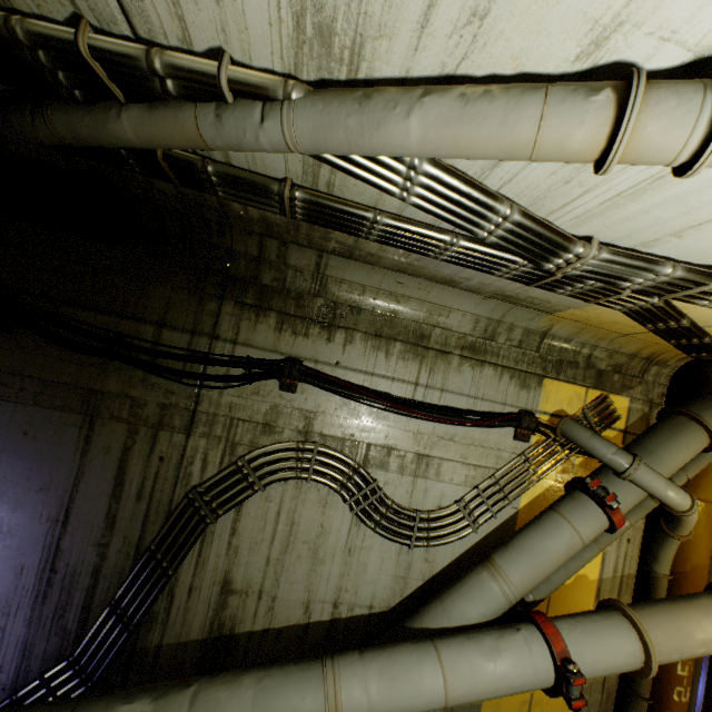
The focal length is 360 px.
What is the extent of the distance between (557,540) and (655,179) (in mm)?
3616

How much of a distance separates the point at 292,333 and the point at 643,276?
323cm

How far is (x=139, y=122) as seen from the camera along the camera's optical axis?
1.80 metres

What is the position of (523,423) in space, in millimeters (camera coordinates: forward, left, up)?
(4461, -2098, -843)

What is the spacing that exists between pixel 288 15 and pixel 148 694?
4.58 metres

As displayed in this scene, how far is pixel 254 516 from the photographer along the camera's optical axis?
4039mm

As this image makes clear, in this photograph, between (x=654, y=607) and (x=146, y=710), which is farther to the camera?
(x=654, y=607)

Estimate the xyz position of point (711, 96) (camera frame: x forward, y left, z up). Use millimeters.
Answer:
(1108, -1107, 809)

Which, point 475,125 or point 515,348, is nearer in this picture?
point 475,125

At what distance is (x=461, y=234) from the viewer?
2.73 metres

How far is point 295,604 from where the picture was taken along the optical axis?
408 centimetres

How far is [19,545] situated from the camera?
12.0 ft

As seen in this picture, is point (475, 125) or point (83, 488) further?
point (83, 488)

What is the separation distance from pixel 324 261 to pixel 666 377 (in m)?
4.93

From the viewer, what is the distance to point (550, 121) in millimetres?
1253

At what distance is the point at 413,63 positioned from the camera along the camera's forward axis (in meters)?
1.40

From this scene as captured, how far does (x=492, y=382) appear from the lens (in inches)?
179

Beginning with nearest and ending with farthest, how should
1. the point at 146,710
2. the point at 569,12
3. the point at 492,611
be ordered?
1. the point at 569,12
2. the point at 146,710
3. the point at 492,611

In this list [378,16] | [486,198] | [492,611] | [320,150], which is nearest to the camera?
[378,16]

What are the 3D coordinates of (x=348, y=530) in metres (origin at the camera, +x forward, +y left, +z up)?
(4.20, 0.09, -2.05)

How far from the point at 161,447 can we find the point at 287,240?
2634 millimetres

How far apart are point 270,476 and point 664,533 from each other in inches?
194

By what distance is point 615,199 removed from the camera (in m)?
1.93
